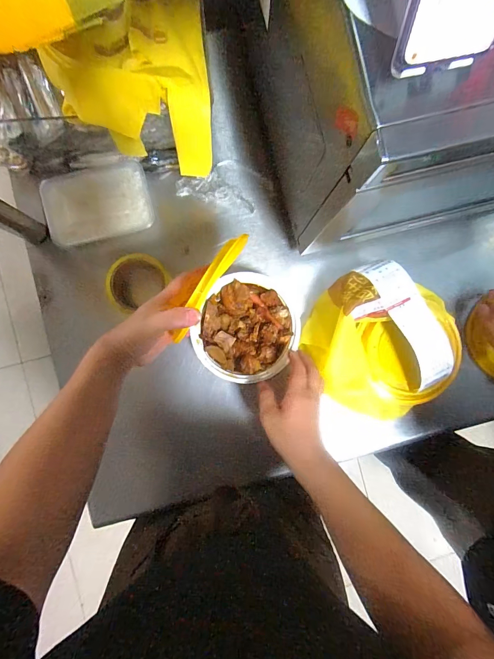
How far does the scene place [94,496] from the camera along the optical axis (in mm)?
556

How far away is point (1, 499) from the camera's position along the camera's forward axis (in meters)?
0.289

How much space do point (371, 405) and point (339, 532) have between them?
18.0 cm

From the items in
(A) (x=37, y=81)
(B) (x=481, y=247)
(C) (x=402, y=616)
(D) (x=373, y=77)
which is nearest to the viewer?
(D) (x=373, y=77)

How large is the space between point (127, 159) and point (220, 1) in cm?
24.8

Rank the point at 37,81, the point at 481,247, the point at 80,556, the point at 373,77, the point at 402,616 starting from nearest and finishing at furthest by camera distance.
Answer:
the point at 373,77
the point at 402,616
the point at 37,81
the point at 80,556
the point at 481,247

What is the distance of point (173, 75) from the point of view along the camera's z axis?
15.81 inches

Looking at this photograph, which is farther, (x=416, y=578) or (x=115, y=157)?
(x=115, y=157)

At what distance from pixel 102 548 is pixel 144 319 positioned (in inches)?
17.86

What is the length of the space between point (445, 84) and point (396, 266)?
0.830ft

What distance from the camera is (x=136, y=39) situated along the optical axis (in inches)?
15.78

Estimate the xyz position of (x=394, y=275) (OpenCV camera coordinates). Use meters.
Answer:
(0.213, -0.078, 0.487)

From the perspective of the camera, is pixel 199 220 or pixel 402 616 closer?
pixel 402 616

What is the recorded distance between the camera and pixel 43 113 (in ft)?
1.611

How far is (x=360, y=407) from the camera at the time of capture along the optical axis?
1.632ft

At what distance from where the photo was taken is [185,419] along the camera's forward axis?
0.594 metres

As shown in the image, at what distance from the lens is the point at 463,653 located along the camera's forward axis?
1.017ft

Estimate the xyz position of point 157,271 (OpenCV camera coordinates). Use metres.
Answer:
(-0.144, -0.094, 0.543)

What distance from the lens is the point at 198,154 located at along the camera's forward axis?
1.565 ft

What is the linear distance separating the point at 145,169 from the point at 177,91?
17.3 centimetres

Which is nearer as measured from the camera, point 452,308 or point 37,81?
point 37,81

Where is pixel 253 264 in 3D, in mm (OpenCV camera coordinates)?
(12, -113, 588)

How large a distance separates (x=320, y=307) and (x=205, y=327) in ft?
0.632
